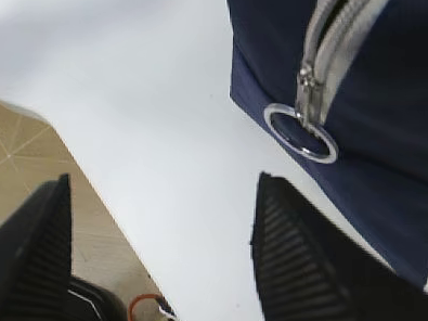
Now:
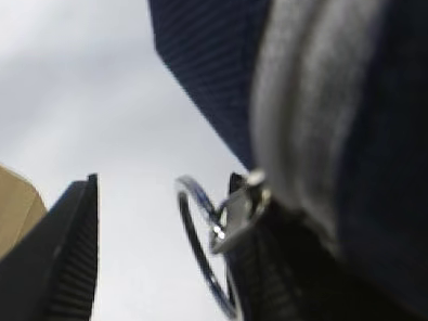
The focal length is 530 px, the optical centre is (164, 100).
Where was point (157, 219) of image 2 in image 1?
[148, 136]
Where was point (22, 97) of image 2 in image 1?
[18, 51]
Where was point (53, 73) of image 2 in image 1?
[43, 31]
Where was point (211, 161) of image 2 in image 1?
[184, 93]
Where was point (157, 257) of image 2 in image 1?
[152, 161]
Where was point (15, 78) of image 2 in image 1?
[9, 36]
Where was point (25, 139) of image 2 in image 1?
[28, 85]
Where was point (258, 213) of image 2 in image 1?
on the gripper
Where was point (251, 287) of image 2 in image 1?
on the gripper
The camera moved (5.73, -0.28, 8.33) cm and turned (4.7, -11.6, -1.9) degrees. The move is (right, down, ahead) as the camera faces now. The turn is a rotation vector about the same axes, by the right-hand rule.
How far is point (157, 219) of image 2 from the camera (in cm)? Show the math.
In image 1: (148, 136)
Lens distortion: small
Corrected for the turn = (148, 136) rotated by (-4.7, 11.6, 1.9) degrees = (255, 182)
Disparity in x = 255 - 157 = 98 px
Pixels from centre = 255 - 164 = 91 px
Depth = (focal length * move right - pixels from centre * move ahead) / disparity = (530 * 5.73 - 91 * 8.33) / 98 = (3036.9 - 758.03) / 98 = 2278.87 / 98 = 23.3 cm
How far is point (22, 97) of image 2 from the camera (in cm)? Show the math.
In image 1: (18, 51)
Lens distortion: small
Corrected for the turn = (18, 51) rotated by (-4.7, 11.6, 1.9) degrees = (130, 93)
Disparity in x = 130 - 22 = 108 px
Pixels from centre = 130 - 164 = -34 px
Depth = (focal length * move right - pixels from centre * move ahead) / disparity = (530 * 5.73 - (-34) * 8.33) / 108 = (3036.9 - (-283.22)) / 108 = 3320.12 / 108 = 30.7 cm
